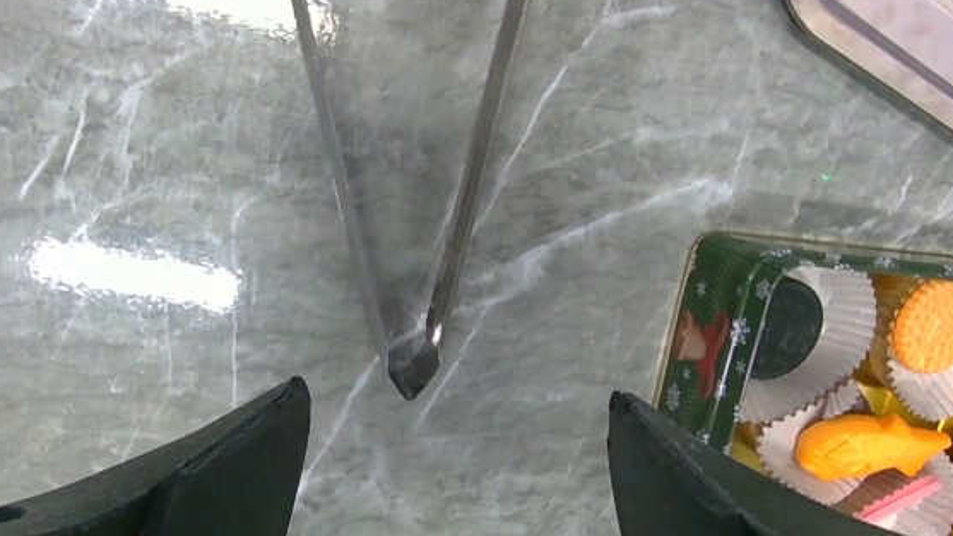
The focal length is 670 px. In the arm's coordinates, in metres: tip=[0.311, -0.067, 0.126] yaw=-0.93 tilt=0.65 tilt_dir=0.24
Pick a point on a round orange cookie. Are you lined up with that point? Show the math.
Round orange cookie: pixel (936, 326)
Where the gripper would land if it went straight down: (386, 283)
Gap right in the image ≈ 0.251 m
Gap up in the image ≈ -0.030 m
Image right, in the arm's axes = (cos(yaw), sin(yaw)) = (cos(-0.93), sin(-0.93)) = (0.598, -0.802)
Image up, in the arm's axes = (-sin(yaw), cos(yaw)) = (0.802, 0.598)
Move = gap right × image right + gap up × image up = 0.251 × (0.598, -0.802) + (-0.030) × (0.802, 0.598) = (0.126, -0.219) m
Target = tip + move = (0.311, -0.067) + (0.126, -0.219) = (0.437, -0.286) m
Distance to move = √(0.126² + (-0.219)²) = 0.253 m
Lined up (within 0.02 m)? 0.253 ≥ 0.02, so no
